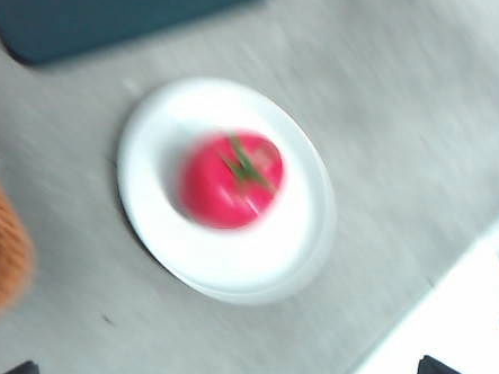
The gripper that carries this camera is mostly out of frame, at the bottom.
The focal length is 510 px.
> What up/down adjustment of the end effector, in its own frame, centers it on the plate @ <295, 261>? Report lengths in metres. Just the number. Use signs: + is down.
0.09
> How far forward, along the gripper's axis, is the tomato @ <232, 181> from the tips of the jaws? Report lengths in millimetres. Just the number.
248
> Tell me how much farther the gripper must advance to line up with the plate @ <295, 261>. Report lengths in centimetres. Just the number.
29
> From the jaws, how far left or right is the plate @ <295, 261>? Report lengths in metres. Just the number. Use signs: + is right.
0.05
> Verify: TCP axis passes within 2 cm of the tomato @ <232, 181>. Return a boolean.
true
